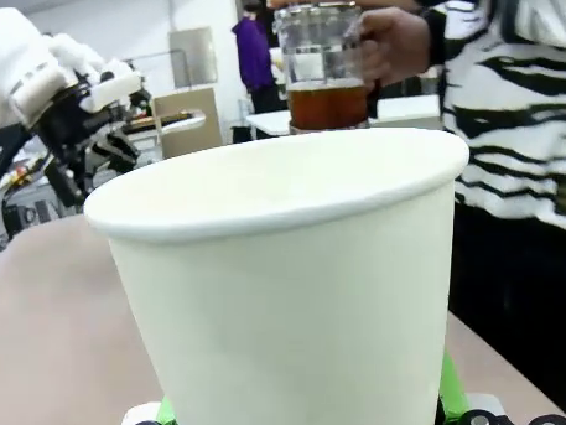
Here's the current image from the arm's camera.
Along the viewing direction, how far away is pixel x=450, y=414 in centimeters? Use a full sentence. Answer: The image puts pixel x=450, y=414 at a depth of 9.6 cm.
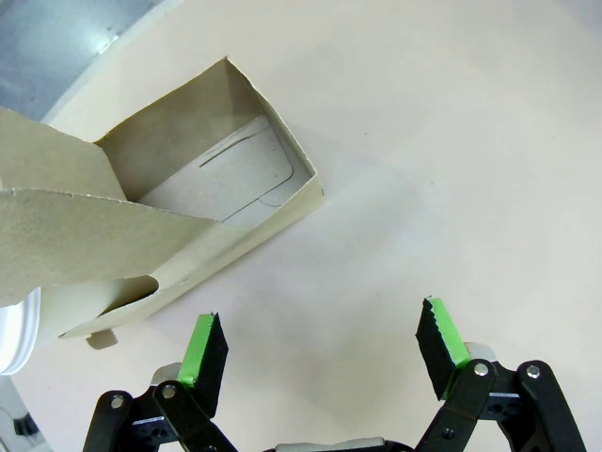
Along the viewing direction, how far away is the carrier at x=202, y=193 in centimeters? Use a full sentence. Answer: The image puts the carrier at x=202, y=193 at a depth of 25.3 cm.
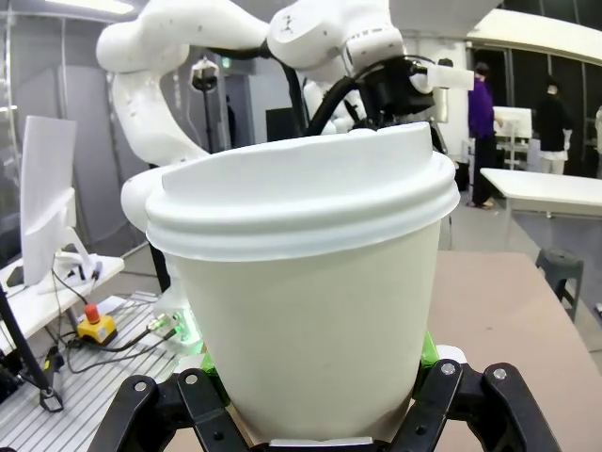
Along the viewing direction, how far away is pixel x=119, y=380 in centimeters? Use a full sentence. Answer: The image puts pixel x=119, y=380 at a depth of 61.1 cm.
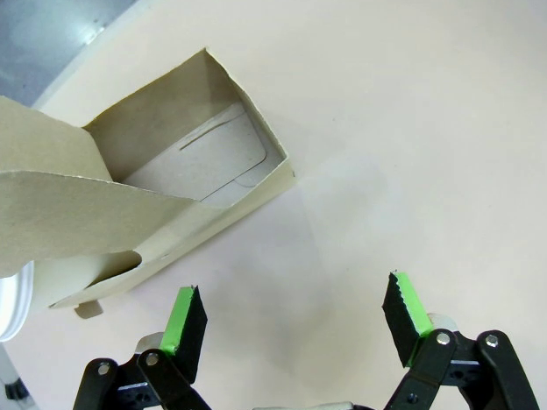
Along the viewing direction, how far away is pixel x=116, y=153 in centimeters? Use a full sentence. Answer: The image puts pixel x=116, y=153 at a depth of 21.8 cm.
